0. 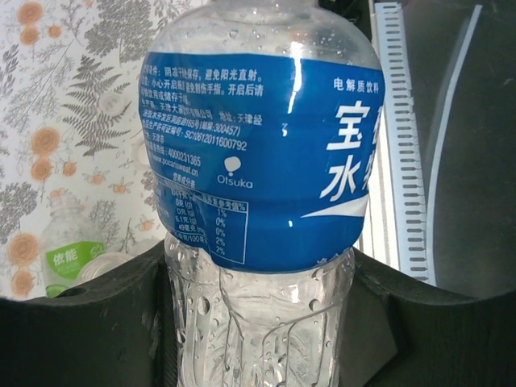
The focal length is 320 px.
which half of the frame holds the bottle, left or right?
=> left
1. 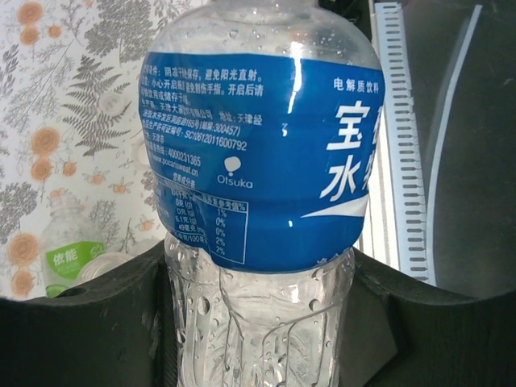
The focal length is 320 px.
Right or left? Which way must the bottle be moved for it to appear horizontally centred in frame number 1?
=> right
